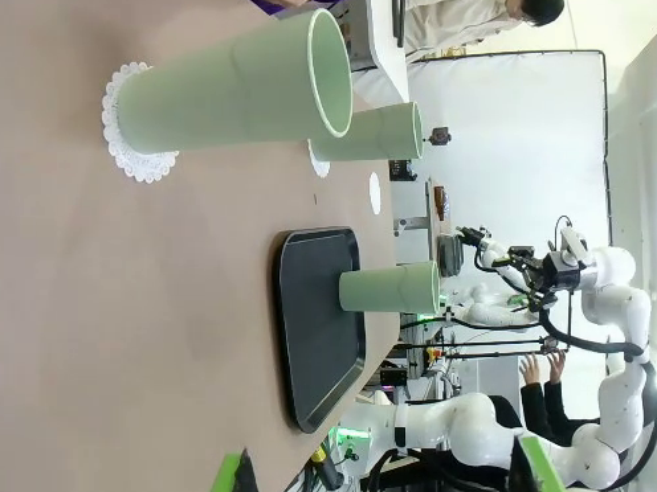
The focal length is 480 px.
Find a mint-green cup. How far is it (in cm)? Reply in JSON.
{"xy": [277, 81], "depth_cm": 25.5}
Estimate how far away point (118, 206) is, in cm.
30.1
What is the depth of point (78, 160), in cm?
26.0
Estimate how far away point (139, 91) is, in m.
0.28
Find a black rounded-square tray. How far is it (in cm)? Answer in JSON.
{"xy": [321, 337], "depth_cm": 69.9}
